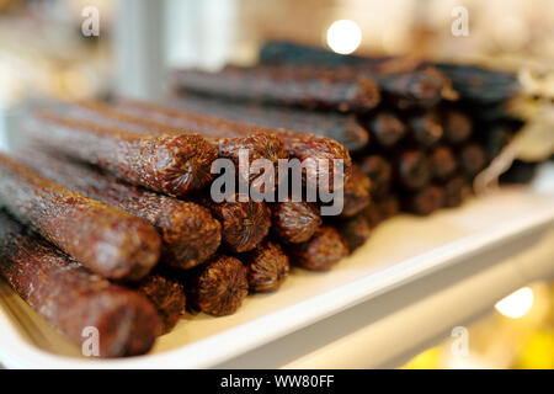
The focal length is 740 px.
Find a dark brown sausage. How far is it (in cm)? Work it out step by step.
Location: (245, 129)
Endpoints: (117, 100), (351, 161)
Apparent size = √((351 - 117)² + (161 - 100)²) = 242 px
Actual size ≈ 19.0 cm
Depth = focal length × actual size / apparent size = 740 × 19.0 / 242 = 58.1 cm
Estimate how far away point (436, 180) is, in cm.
67.6
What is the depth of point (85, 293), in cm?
49.3
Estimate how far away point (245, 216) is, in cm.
53.6
